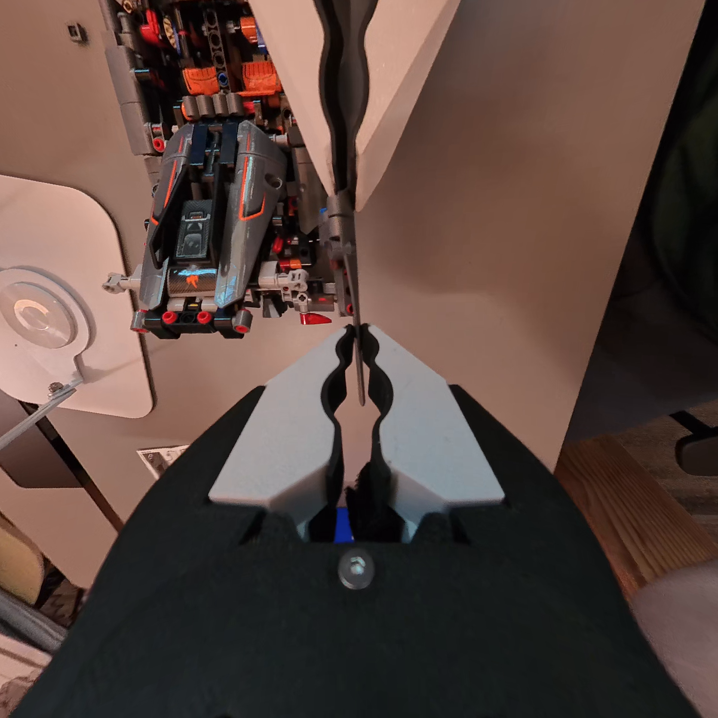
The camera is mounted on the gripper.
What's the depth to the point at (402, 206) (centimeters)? 22.7 cm.
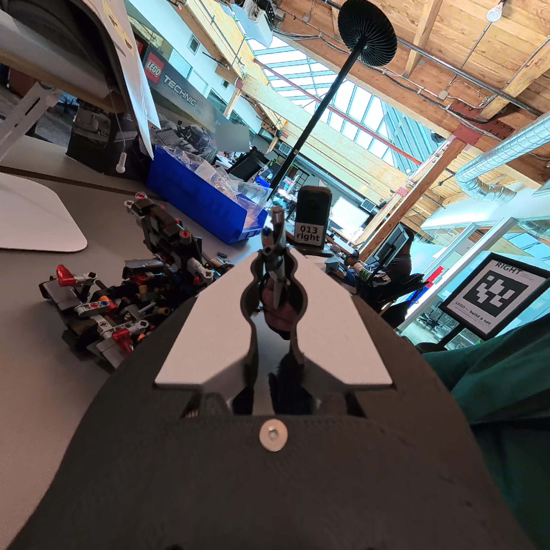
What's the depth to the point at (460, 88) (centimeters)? 323.3 cm.
